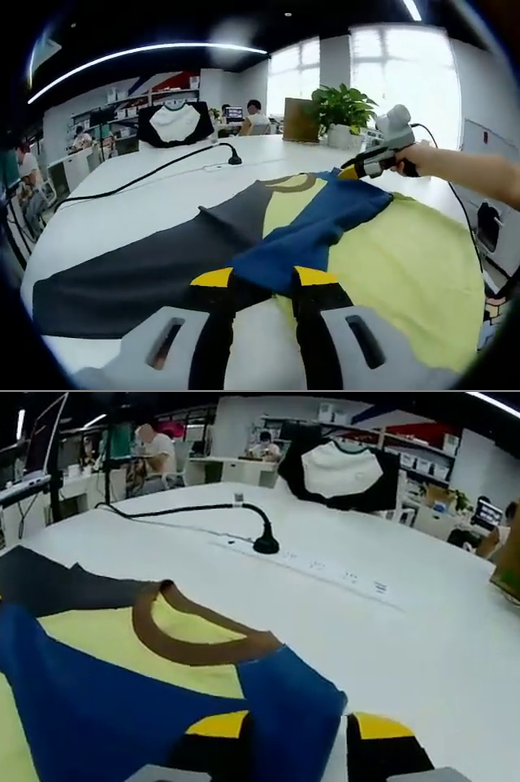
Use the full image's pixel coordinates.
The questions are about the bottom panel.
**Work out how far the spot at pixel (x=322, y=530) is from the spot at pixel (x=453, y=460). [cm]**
roughly 468cm

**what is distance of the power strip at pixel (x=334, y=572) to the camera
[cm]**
roughly 32cm

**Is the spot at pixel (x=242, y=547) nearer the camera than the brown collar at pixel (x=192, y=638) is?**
no

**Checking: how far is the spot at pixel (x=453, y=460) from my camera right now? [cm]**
roughly 304cm

